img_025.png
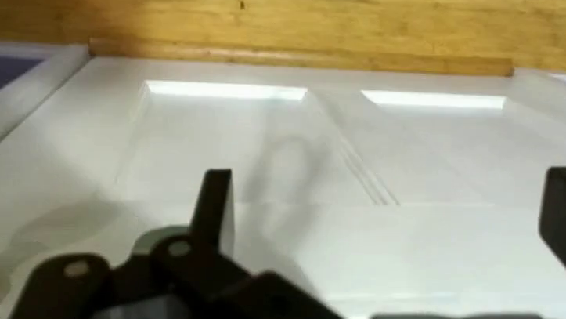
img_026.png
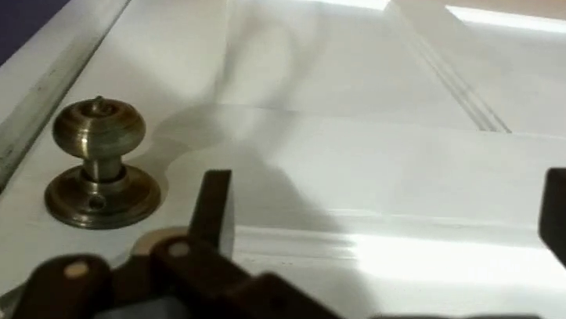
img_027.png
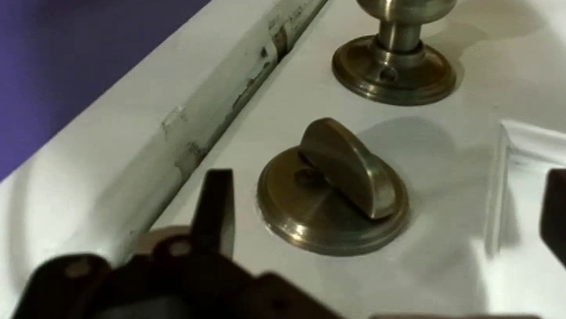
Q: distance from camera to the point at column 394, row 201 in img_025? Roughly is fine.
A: Depth: 551 millimeters.
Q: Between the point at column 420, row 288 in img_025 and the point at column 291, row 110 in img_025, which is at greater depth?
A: The point at column 291, row 110 in img_025, it's more distant.
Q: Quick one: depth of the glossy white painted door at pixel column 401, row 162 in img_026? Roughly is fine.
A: Depth: 458 millimeters.
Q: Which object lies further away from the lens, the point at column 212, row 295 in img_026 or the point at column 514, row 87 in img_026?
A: That would be the point at column 514, row 87 in img_026.
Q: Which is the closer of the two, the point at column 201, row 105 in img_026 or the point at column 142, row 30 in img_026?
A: Pretty sure it's the point at column 201, row 105 in img_026.
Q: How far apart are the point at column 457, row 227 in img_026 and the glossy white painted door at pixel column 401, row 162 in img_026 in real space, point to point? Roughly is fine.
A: About 84 millimeters apart.
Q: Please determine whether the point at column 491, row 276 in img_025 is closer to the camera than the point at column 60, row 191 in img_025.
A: yes
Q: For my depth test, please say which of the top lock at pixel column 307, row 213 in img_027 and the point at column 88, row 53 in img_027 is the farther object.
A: The point at column 88, row 53 in img_027 is the farther one.
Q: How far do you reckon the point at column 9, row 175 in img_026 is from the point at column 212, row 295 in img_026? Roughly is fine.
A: Roughly 324 millimeters.
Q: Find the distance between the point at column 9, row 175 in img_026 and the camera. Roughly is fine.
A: The point at column 9, row 175 in img_026 sits about 375 millimeters away.
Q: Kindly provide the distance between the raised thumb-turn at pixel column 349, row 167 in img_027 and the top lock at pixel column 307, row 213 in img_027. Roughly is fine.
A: Somewhere around 24 millimeters.
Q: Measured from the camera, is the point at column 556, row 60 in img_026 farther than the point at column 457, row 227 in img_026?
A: yes
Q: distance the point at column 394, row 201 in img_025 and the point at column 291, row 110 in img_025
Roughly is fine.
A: Around 422 millimeters, point to point.
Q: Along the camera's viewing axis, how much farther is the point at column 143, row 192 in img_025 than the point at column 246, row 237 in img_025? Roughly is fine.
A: Looks like 105 millimeters.
